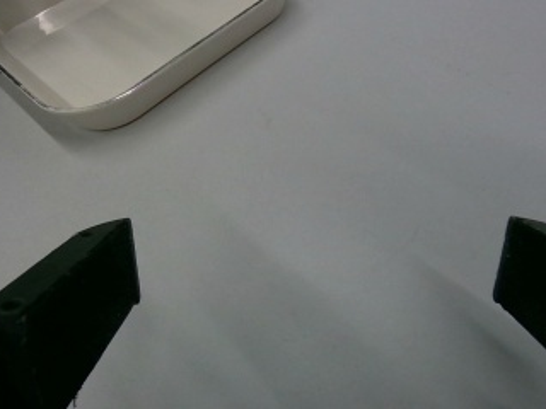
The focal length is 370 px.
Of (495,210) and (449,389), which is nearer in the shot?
(449,389)

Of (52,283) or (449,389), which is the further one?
(449,389)

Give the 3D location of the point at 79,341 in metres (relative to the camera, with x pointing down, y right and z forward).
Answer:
(0.025, -0.035, 0.068)

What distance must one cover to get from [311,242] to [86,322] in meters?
0.074

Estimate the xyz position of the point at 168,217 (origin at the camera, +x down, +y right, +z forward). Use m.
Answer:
(0.005, -0.039, 0.140)

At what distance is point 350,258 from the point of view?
0.121 m

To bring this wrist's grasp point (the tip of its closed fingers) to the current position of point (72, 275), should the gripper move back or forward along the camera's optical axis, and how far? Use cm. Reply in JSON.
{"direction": "back", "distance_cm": 4.5}

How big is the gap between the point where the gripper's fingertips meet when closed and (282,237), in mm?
19

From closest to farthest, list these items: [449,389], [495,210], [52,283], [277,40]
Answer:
[52,283], [449,389], [495,210], [277,40]

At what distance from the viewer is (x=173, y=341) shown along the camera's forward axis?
0.372 feet

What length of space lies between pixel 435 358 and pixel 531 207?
0.206 feet

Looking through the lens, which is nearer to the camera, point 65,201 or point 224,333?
point 224,333

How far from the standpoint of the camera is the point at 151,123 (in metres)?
0.170

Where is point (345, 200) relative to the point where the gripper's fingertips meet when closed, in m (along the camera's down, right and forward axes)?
(-0.008, 0.015, 0.021)

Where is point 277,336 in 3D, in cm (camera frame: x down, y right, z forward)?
(3.9, 0.1, 11.0)

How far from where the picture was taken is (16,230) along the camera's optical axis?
14.6 centimetres

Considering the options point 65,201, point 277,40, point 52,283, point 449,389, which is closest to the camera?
point 52,283

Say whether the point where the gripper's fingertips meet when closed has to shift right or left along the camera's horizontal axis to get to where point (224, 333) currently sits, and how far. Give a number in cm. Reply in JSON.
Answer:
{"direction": "left", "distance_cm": 2.6}

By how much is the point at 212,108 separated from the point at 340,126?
5.9 cm

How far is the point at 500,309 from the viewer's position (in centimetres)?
10.5

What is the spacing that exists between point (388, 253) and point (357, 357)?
0.034 meters

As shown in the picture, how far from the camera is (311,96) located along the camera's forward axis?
166mm

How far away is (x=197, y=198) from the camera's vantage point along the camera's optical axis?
0.143m

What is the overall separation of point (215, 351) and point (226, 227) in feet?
0.140

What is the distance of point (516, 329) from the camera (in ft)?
0.334

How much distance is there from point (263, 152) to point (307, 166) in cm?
2.0

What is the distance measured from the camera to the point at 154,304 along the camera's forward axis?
121 mm
